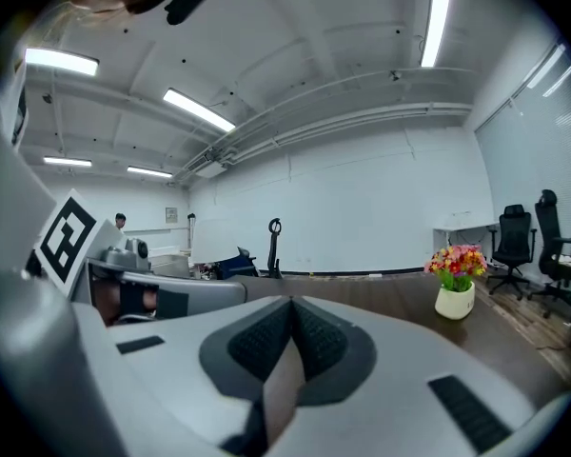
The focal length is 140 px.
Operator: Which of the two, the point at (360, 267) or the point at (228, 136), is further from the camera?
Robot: the point at (228, 136)
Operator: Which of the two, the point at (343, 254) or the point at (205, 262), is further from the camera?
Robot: the point at (343, 254)
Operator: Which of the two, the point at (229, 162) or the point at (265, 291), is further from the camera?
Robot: the point at (229, 162)
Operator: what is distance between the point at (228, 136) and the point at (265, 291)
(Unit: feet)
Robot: 12.1 ft
